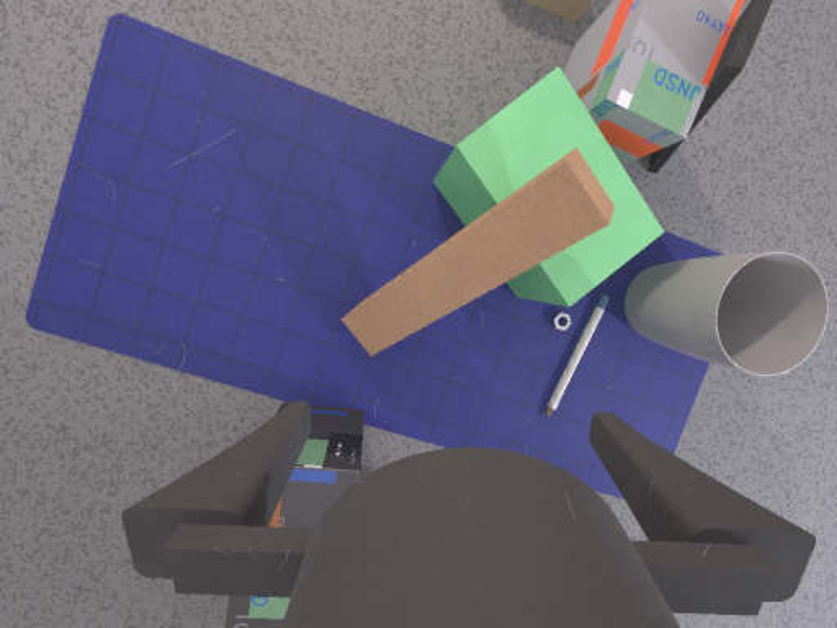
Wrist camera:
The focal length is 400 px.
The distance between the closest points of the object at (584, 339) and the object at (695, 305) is 0.019 m.
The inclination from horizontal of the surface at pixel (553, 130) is 0°.
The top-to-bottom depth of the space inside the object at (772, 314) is 0.112 m.
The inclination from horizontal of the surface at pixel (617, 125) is 90°.
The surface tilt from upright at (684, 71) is 90°.
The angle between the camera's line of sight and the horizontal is 81°.
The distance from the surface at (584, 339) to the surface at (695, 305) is 0.108 m.
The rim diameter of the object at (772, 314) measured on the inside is 0.091 m.
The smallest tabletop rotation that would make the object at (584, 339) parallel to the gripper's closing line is 66°.
